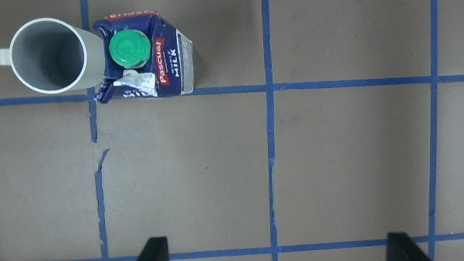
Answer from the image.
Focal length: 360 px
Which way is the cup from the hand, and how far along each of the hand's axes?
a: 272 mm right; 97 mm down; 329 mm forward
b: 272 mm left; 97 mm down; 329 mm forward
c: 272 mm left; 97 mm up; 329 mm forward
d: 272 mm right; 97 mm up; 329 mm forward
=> c: 272 mm left; 97 mm up; 329 mm forward
